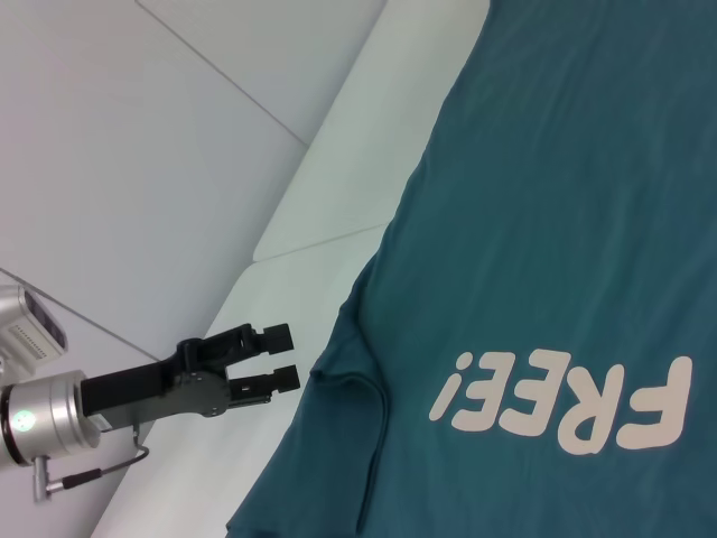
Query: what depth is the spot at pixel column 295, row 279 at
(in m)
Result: 0.766 m
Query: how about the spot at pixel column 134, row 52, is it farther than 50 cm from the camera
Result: Yep
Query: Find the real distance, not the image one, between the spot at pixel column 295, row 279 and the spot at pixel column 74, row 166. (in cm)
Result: 32.5 cm
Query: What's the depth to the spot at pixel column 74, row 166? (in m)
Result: 0.849 m
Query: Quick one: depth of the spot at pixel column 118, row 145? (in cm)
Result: 88.0 cm
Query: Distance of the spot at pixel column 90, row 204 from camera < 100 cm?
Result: Yep
